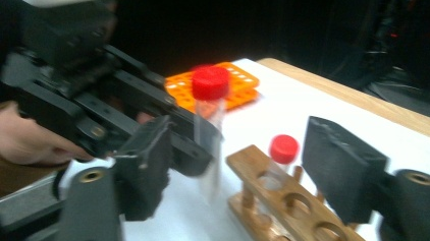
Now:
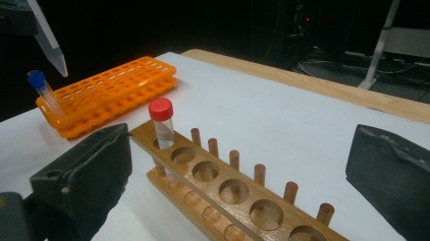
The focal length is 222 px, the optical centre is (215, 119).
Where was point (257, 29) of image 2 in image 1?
[333, 42]
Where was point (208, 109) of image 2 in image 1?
[292, 133]
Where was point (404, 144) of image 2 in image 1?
on the gripper
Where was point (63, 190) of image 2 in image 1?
on the gripper
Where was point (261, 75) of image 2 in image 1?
[351, 101]
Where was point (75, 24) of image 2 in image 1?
[157, 19]
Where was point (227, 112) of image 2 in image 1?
hidden
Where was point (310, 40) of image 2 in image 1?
[392, 59]
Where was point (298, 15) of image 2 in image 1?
[383, 30]
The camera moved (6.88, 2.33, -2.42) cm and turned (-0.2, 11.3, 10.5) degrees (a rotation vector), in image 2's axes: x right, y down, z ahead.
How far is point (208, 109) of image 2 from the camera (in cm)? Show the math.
In image 1: (292, 133)
Lens distortion: small
Without the rotation = (292, 133) rotated by (0.2, -11.3, -10.5) degrees = (247, 122)
Disparity in x = 247 - 208 = 39 px
Pixels from centre = 247 - 215 = 32 px
Depth = (focal length * move right - pixels from centre * move ahead) / disparity = (222 * 6.88 - 32 * (-2.42)) / 39 = (1527.36 - (-77.44)) / 39 = 1604.8 / 39 = 41.1 cm
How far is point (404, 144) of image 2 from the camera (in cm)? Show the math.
In image 1: it moves with the camera, so can't triangulate
Depth by eye ~ 6.8 cm
